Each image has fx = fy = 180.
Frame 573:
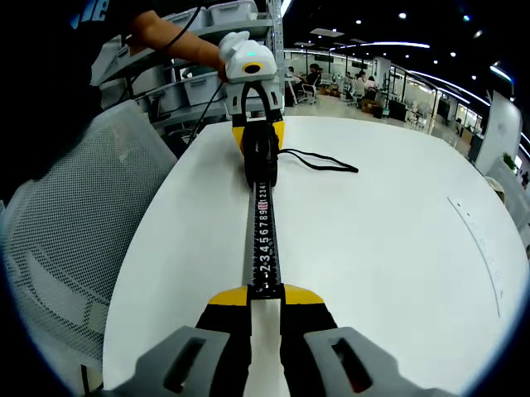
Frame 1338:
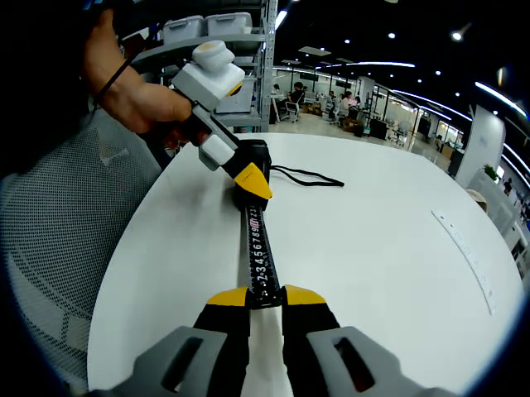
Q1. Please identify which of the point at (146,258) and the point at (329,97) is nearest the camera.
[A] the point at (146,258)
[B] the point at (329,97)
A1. A

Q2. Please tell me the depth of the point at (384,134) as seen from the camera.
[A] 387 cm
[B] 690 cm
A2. A

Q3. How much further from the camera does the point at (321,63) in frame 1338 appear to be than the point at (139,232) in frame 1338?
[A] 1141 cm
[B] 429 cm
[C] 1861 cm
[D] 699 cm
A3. B

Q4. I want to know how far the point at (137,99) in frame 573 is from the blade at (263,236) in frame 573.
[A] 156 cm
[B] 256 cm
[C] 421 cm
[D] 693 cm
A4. A

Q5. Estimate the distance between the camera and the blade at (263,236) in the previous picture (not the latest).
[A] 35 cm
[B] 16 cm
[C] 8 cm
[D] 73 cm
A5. B

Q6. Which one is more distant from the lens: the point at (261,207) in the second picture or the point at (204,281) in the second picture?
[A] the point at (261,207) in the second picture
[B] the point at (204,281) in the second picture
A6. A

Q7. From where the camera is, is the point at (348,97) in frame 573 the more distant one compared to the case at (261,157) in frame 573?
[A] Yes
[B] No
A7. A

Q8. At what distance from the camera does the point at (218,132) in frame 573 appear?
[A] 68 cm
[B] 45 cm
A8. B

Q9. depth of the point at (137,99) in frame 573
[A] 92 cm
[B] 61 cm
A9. A

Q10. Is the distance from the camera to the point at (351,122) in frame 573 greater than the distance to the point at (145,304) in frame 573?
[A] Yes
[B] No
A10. A

